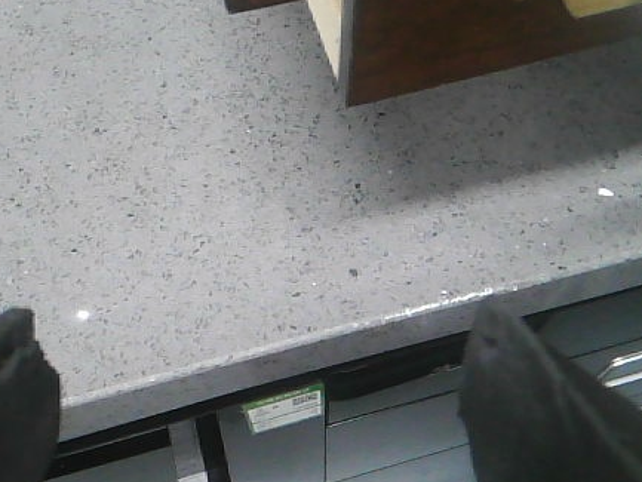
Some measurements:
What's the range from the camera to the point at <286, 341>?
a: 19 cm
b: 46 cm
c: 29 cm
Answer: c
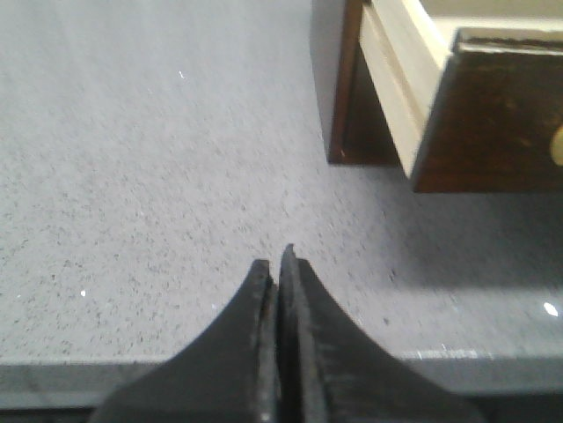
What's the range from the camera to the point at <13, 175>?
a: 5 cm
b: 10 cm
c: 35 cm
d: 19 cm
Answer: c
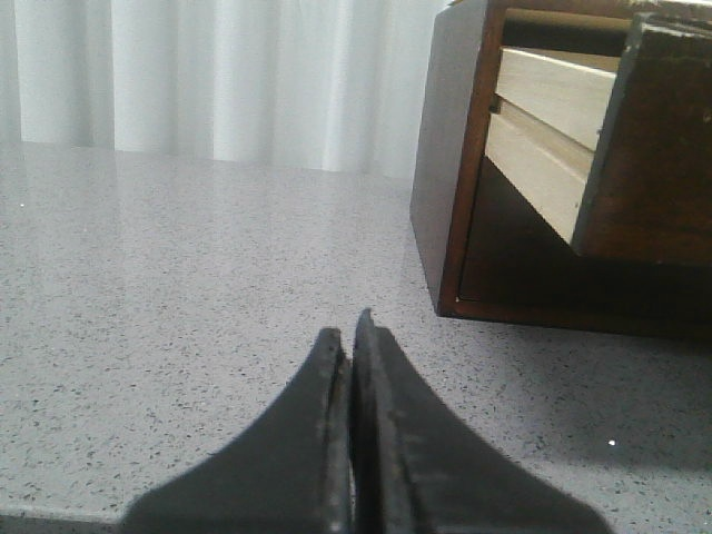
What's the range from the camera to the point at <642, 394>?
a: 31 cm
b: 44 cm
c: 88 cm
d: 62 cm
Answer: a
